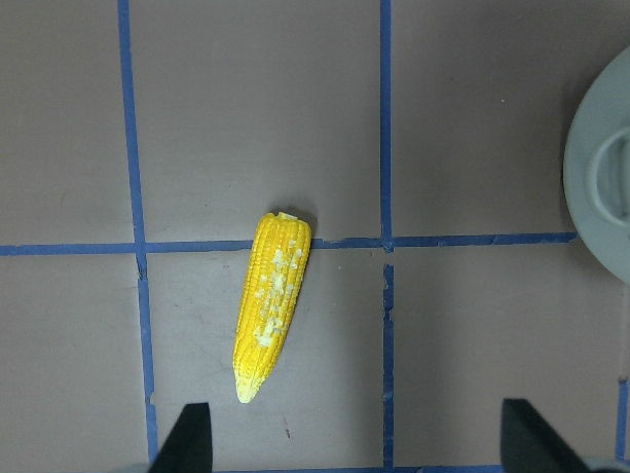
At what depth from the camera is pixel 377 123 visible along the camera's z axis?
44.9cm

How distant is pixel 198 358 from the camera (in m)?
0.47

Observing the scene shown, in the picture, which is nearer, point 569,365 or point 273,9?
point 273,9

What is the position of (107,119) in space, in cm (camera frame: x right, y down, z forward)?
(-19.4, -10.9, 44.8)

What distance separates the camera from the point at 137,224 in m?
0.46

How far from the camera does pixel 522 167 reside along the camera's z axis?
0.46 metres

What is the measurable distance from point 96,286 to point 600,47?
1.737 feet

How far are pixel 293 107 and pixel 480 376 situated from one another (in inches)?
12.73

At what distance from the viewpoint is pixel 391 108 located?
0.45 meters

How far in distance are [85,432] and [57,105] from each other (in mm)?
325

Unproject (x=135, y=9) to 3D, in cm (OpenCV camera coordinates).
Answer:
(-16.4, -20.7, 43.7)

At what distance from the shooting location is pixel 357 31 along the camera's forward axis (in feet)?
1.44

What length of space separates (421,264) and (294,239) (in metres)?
0.13

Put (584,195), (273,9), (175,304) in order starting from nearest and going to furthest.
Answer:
(584,195)
(273,9)
(175,304)

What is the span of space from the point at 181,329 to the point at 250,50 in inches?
10.82

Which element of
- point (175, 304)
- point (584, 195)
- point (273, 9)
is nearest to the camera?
point (584, 195)

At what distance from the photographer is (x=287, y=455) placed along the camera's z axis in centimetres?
48.7

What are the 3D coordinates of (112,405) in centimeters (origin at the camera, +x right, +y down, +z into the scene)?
(-20.5, 17.1, 48.0)

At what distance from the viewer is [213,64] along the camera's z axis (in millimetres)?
443

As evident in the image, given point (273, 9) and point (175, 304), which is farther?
point (175, 304)

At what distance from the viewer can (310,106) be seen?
44.7 centimetres

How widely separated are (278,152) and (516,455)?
360 millimetres

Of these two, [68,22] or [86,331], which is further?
[86,331]
